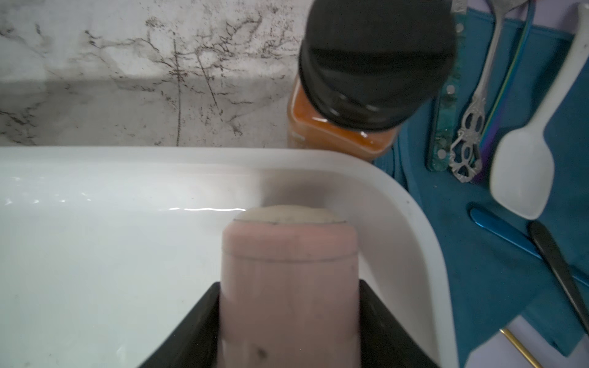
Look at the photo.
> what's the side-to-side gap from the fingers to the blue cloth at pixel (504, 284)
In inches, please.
5.7 in to the right
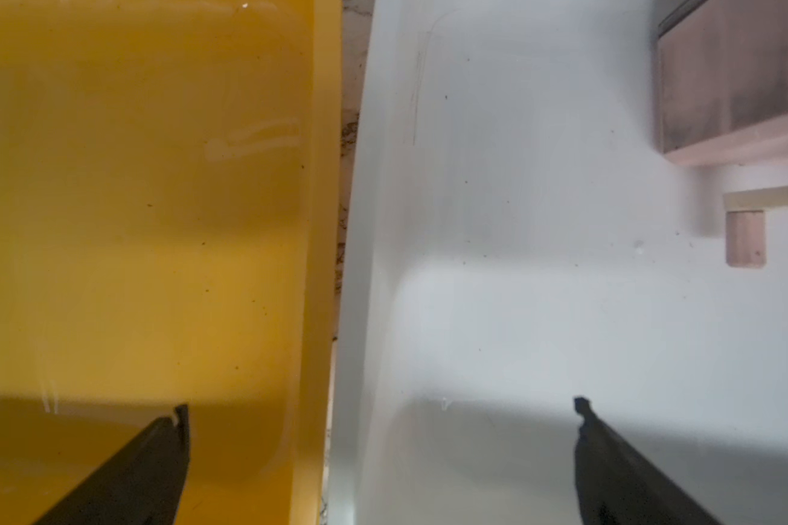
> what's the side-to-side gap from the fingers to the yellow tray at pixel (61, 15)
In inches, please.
5.5 in to the left
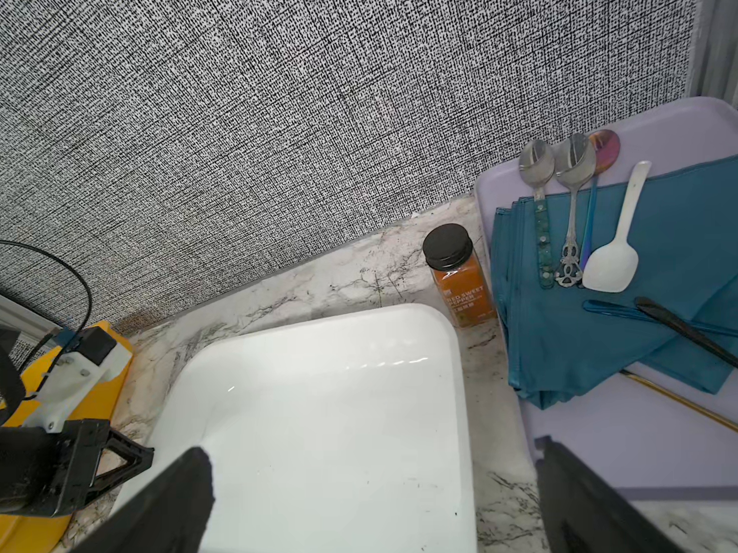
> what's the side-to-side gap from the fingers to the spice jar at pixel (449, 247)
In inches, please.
2.6 in to the right
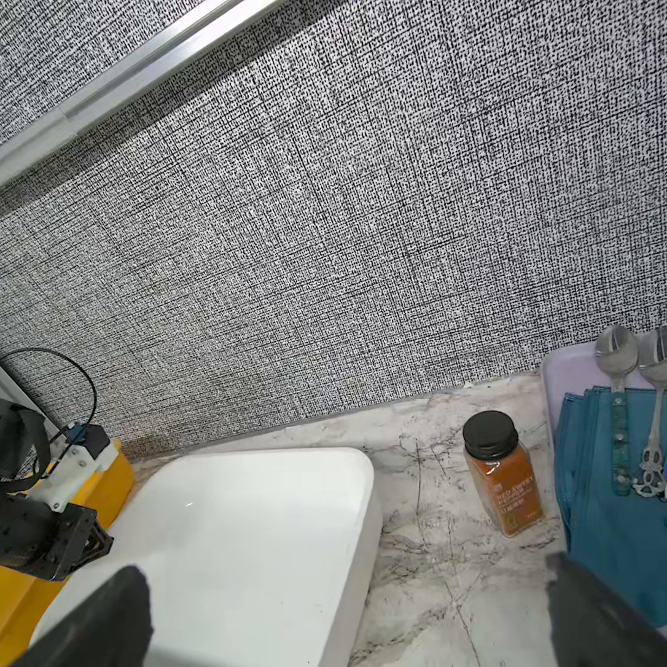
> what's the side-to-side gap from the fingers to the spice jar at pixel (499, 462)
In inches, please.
4.9 in to the right
